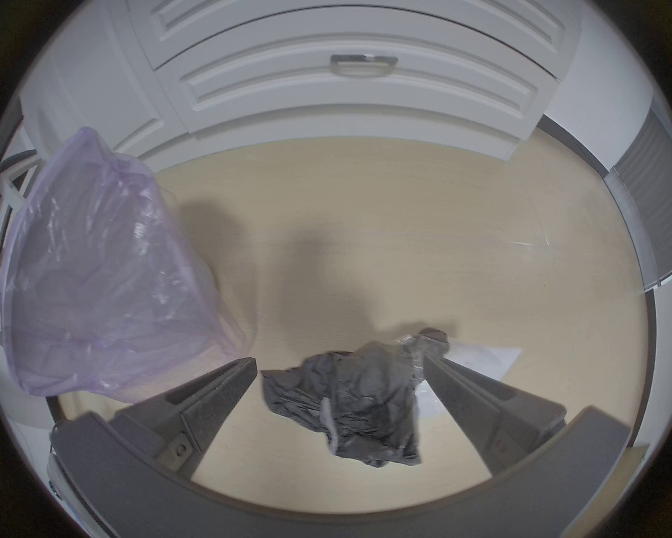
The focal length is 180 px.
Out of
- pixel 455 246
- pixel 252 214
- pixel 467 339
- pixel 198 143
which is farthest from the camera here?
pixel 198 143

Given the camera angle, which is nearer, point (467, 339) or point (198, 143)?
point (467, 339)

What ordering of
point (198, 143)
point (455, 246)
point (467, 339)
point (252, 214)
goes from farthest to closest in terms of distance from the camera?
point (198, 143), point (252, 214), point (455, 246), point (467, 339)

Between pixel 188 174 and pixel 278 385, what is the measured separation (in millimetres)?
516

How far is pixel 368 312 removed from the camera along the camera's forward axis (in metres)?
0.214

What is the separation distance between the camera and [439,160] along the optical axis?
1.047ft

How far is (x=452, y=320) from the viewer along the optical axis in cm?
20.5

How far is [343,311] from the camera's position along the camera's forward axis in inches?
8.49

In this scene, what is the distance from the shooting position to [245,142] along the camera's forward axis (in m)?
0.349

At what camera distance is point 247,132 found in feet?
1.065

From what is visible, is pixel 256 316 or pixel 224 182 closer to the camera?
pixel 256 316

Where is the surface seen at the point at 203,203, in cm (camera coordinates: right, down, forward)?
(-26.8, -13.2, 30.2)

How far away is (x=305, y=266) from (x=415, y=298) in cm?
14.9

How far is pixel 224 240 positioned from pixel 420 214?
0.318 m

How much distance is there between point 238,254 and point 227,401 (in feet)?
0.763

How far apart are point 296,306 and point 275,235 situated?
0.114m

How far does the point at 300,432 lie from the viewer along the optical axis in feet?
0.535

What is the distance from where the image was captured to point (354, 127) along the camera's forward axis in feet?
1.060

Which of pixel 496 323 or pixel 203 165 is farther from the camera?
pixel 203 165

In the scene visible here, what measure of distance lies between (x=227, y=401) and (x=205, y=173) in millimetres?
471

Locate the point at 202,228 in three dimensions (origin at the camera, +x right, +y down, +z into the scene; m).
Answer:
(-0.245, -0.075, 0.281)

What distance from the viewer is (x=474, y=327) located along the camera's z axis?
0.199 m

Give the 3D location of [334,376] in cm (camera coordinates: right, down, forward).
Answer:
(-0.1, 7.4, 11.6)
